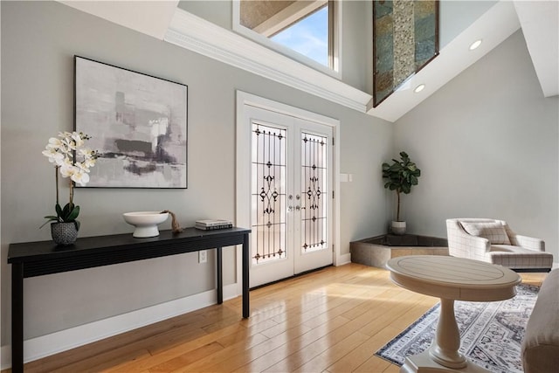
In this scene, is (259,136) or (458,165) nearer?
(259,136)

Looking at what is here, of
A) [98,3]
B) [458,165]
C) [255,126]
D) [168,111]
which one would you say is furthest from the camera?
[458,165]

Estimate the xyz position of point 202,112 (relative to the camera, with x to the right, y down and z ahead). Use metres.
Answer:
(-0.74, -0.71, 2.84)

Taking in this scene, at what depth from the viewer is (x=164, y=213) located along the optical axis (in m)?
2.30

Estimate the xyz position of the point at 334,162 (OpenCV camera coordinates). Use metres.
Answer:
(0.82, -0.35, 4.36)

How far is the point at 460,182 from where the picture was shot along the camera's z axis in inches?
189

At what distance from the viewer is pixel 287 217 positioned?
3738mm

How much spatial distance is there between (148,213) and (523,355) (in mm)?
2322

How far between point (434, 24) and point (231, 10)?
2.93 m

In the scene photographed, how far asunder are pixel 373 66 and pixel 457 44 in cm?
117

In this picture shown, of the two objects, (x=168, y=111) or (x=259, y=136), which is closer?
(x=168, y=111)

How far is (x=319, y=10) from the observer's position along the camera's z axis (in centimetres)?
433

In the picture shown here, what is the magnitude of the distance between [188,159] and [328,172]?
2227 millimetres

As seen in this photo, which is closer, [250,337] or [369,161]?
[250,337]

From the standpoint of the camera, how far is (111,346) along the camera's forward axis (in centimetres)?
213

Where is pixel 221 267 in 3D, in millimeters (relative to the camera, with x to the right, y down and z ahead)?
(-568, 795, 2898)

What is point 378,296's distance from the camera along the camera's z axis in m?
3.13

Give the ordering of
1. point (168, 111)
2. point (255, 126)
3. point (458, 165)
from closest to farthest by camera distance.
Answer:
point (168, 111) < point (255, 126) < point (458, 165)

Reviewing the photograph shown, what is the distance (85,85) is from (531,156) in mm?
5392

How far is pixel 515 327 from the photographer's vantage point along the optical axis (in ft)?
7.84

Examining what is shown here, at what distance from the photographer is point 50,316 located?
2035 mm

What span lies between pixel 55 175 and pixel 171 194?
0.84m

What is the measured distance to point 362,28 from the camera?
15.9 ft
